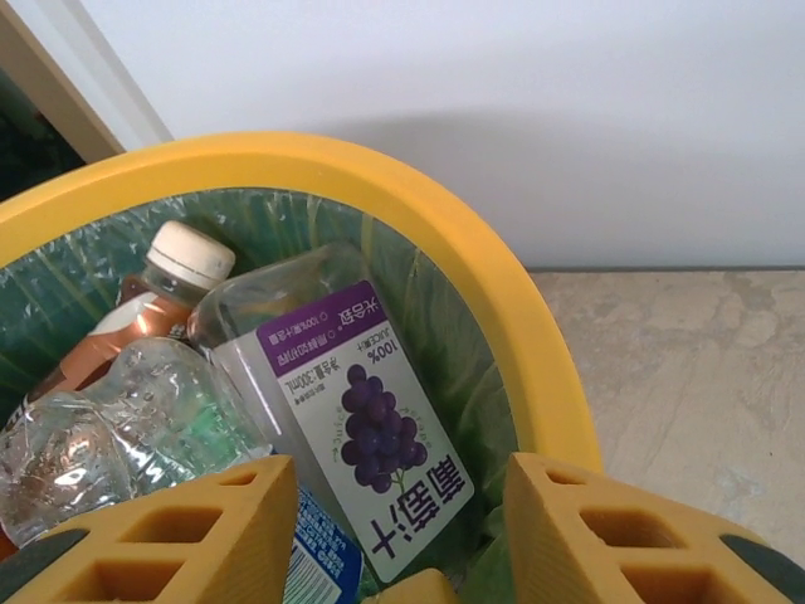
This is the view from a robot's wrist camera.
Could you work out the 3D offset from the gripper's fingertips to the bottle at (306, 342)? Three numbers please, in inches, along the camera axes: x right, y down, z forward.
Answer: (-1.2, -0.8, 2.7)
